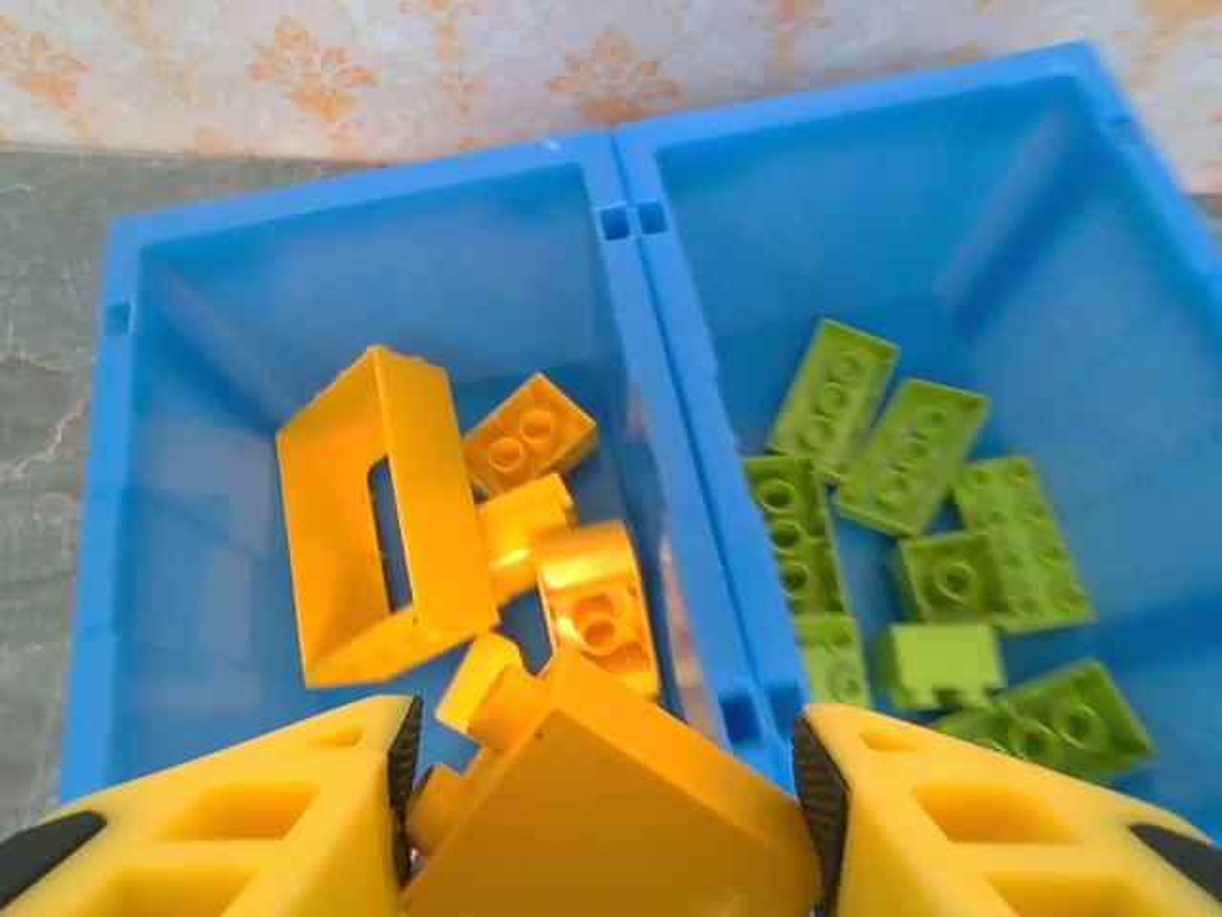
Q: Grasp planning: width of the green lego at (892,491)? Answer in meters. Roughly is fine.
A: 0.03 metres.
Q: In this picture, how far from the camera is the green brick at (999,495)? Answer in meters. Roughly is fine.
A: 0.28 metres.
